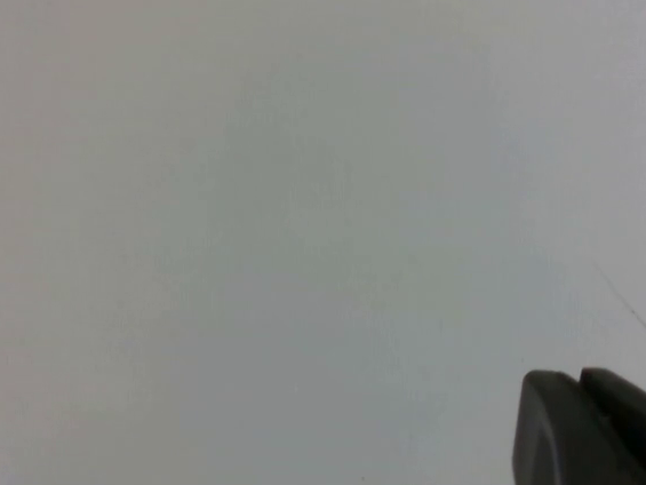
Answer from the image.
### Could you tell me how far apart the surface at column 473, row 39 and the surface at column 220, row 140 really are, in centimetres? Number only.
22.9

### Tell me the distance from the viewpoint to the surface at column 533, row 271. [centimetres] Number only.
61.3

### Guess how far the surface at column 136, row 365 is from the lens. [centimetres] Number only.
57.3

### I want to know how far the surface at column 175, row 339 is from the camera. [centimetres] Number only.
57.6

